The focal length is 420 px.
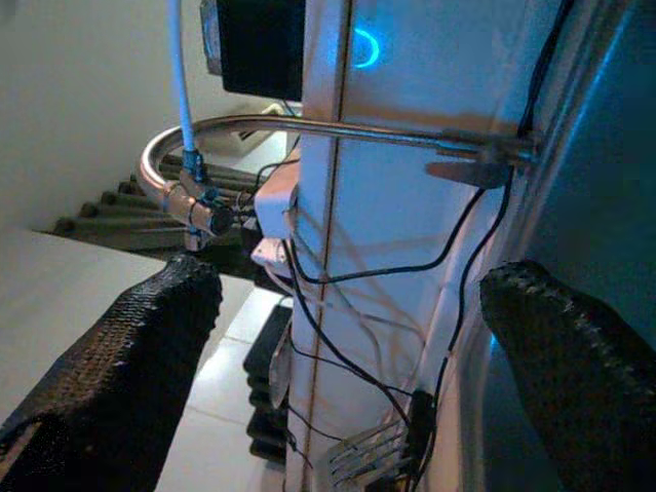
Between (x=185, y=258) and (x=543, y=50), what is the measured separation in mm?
378

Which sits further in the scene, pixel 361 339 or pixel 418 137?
pixel 361 339

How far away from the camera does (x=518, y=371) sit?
3.38 inches

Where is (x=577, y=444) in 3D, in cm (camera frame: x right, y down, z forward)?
(4.2, 3.4, 6.9)

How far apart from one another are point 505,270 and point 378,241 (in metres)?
0.419

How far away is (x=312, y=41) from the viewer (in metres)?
0.376

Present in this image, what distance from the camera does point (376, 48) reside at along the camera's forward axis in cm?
38.8

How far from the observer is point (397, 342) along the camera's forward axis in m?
0.607

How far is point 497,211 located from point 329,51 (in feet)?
0.777

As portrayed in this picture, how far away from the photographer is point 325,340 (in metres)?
0.514

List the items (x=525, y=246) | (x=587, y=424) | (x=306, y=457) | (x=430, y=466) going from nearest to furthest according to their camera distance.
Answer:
(x=587, y=424) < (x=525, y=246) < (x=430, y=466) < (x=306, y=457)

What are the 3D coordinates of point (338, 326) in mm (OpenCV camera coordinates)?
(15, 118, 601)

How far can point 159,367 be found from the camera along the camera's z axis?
7.0 cm

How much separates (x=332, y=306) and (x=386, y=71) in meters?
0.321

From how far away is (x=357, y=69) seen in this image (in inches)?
15.84

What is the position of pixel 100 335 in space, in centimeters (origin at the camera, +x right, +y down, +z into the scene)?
(-3.8, 1.5, 6.7)

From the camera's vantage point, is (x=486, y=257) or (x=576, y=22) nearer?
(x=576, y=22)

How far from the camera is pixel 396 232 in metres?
0.500

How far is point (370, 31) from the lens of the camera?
0.381 m

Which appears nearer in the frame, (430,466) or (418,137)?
(418,137)

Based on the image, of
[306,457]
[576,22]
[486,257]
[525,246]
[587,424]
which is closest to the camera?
[587,424]

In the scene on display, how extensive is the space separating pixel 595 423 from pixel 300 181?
16.56 inches

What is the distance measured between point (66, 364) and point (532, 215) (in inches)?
14.27
